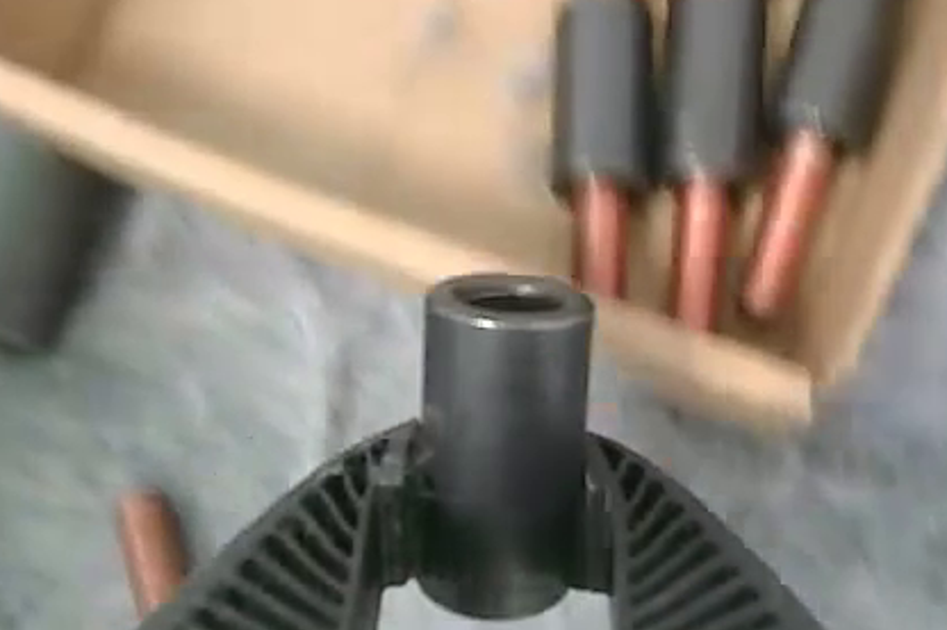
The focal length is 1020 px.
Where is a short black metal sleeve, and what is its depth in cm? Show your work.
Position in the image: (850, 21)
Endpoints: (796, 33), (893, 59)
Apparent span = √((893 - 796)² + (59 - 33)²) = 100 px
True span ≈ 1.7 cm
Depth = focal length × true span / apparent span = 1020 × 1.7 / 100 = 17.3 cm
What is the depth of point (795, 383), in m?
0.139
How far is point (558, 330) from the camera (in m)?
0.109
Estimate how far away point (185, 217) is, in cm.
19.6
